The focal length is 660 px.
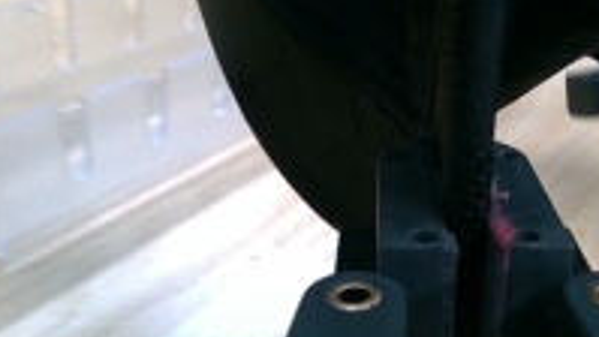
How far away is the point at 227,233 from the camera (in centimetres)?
30.7

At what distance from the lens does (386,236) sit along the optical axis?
7.9 centimetres

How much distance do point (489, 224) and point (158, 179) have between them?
25.5 centimetres

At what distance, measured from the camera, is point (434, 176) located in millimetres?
93

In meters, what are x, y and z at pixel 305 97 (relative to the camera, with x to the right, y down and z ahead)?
(0.002, -0.017, 0.156)

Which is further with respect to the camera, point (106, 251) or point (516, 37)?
point (106, 251)

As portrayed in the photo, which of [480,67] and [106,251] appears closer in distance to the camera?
[480,67]

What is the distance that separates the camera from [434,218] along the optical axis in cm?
8.4

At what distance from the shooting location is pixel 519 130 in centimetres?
42.7

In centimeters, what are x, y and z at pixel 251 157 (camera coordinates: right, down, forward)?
(-2.4, -0.6, 34.8)

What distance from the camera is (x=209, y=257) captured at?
0.968 feet

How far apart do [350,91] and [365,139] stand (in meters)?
0.014

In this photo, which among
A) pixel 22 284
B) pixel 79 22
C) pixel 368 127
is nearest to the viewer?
pixel 368 127

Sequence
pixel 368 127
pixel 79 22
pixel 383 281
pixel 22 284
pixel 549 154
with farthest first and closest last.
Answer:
pixel 549 154
pixel 79 22
pixel 22 284
pixel 368 127
pixel 383 281

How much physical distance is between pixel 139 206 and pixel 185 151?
35mm

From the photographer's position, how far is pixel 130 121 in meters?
0.282

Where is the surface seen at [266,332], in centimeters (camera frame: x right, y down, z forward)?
(-1.3, 6.7, 27.2)

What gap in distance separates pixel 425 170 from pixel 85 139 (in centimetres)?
19.9

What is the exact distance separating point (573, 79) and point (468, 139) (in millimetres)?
236

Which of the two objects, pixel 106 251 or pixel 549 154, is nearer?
pixel 106 251

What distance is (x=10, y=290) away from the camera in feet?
0.865

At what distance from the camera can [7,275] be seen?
268 millimetres

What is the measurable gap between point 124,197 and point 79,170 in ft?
0.119
